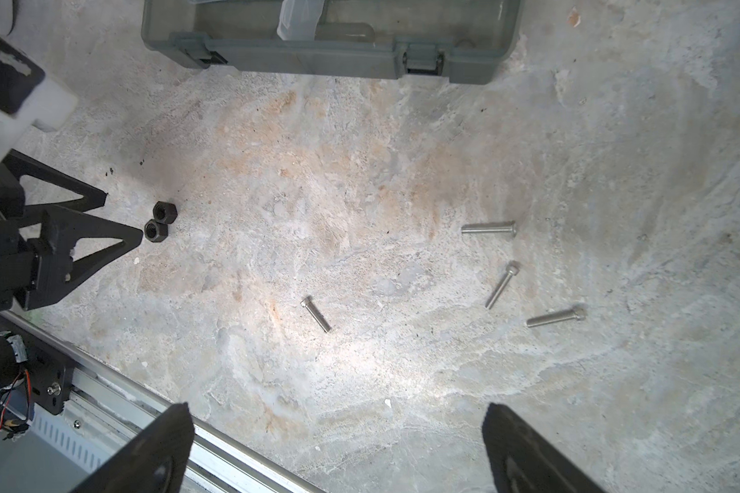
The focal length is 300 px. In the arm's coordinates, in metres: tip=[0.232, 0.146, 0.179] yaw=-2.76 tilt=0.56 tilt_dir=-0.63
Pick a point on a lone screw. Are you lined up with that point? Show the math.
Lone screw: at (316, 315)
Going straight down, the gripper lands at: (395, 314)
Gap right in the picture ≈ -0.071 m
Gap up in the picture ≈ -0.004 m
Picture right, in the arm's axes = (cos(yaw), sin(yaw)) = (cos(-2.76), sin(-2.76)) = (-0.928, -0.372)
Picture up, in the arm's axes = (-sin(yaw), cos(yaw)) = (0.372, -0.928)
Move = gap right * picture right + gap up * picture up = -0.071 * (-0.928, -0.372) + (-0.004) * (0.372, -0.928) = (0.064, 0.030) m
Goal = tip + move = (0.232, 0.146) + (0.064, 0.030) = (0.296, 0.176) m
Distance to move = sqrt(0.064^2 + 0.030^2) = 0.071 m
Lined up (within 0.02 m)? 0.071 >= 0.02, so no
